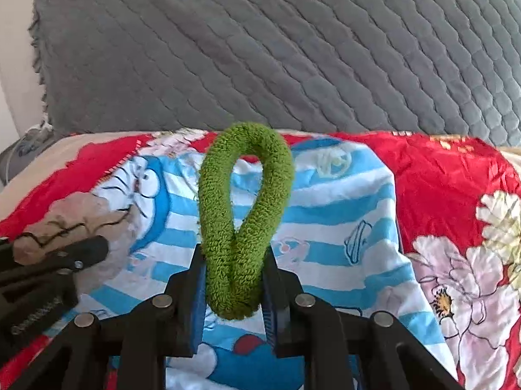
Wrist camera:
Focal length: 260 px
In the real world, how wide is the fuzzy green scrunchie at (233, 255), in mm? Roughly 35 mm.
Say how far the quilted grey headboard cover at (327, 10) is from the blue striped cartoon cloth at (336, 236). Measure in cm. Roughly 38.4 cm.
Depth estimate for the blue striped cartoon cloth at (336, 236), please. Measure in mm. Roughly 218 mm.
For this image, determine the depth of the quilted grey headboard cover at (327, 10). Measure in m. Roughly 0.357 m.
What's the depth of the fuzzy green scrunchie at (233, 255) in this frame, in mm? Roughly 100 mm.
